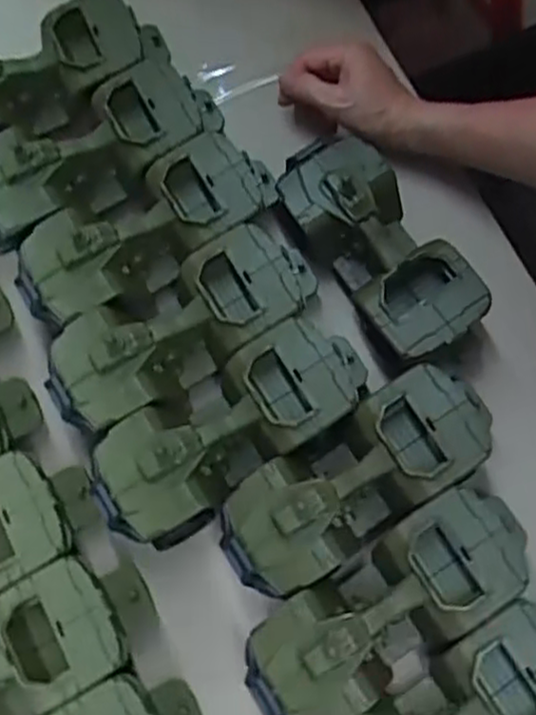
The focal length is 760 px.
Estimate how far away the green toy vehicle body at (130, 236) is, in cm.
55.6
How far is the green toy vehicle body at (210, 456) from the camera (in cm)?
52.4
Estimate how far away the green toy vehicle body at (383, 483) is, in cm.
51.6
